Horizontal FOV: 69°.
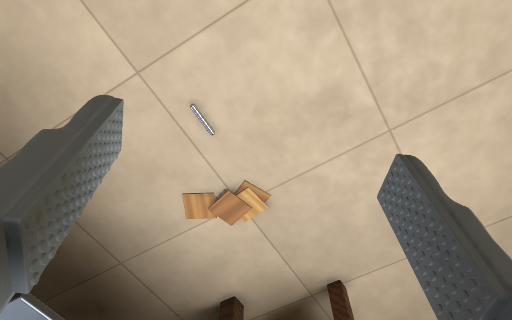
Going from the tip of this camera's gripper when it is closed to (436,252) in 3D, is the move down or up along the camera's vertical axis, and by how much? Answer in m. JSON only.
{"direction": "down", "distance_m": 0.030}

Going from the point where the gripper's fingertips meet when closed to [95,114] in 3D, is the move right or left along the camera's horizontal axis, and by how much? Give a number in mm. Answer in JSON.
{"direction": "left", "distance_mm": 52}

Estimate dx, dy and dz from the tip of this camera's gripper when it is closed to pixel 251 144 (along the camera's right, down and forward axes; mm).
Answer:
(-14, -42, 934)

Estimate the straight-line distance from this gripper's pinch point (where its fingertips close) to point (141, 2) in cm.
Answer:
87.2

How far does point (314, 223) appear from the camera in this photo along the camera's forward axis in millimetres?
1230

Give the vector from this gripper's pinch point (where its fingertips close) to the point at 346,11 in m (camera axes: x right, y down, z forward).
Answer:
(0.216, -0.353, 0.752)

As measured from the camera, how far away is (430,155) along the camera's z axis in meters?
1.101

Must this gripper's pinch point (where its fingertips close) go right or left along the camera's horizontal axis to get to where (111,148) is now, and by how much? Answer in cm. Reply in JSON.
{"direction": "left", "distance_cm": 5.2}

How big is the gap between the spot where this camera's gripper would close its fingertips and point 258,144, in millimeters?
935

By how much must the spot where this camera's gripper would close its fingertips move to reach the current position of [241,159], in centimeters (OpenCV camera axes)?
(-4.4, 0.2, 96.0)

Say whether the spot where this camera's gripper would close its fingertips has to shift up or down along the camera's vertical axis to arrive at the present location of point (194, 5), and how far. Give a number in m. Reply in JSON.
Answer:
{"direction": "up", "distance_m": 0.365}

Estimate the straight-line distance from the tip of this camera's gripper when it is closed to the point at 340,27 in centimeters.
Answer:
86.0

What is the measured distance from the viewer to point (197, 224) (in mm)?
1231

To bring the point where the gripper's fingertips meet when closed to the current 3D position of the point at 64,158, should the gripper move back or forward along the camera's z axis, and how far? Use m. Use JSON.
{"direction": "back", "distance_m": 0.050}

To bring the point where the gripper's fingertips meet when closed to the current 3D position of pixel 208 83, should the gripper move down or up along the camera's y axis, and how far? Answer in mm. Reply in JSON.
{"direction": "up", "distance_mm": 199}

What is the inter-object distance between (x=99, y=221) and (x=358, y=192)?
2.753ft

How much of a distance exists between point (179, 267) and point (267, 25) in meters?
0.876

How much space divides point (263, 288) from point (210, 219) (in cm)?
37.1

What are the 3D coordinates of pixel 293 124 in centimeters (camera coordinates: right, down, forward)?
(10.5, -9.9, 104.9)

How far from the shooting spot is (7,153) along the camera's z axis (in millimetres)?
1094
